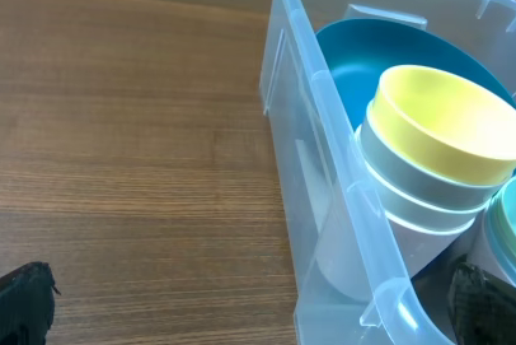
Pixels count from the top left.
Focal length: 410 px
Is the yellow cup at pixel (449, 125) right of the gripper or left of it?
Right
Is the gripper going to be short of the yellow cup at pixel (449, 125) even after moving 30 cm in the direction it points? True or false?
False
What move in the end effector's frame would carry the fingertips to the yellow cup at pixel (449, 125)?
10.7 cm to the right, 2.1 cm down, 13.4 cm forward
